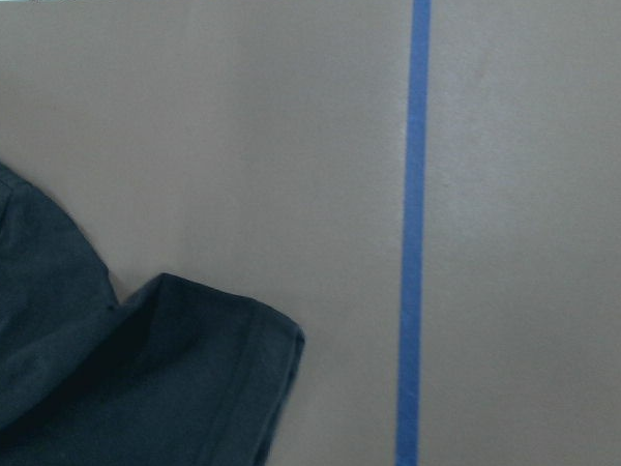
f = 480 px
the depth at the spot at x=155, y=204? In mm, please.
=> The camera is separated from the spot at x=155, y=204 by 261 millimeters.
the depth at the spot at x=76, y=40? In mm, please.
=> The camera is separated from the spot at x=76, y=40 by 303 millimeters.
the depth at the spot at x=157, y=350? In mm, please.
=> The camera is separated from the spot at x=157, y=350 by 234 millimeters.
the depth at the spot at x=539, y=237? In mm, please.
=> The camera is separated from the spot at x=539, y=237 by 225 millimeters.
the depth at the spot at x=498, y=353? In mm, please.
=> The camera is separated from the spot at x=498, y=353 by 211 millimeters.
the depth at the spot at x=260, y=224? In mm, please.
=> The camera is separated from the spot at x=260, y=224 by 248 millimeters.
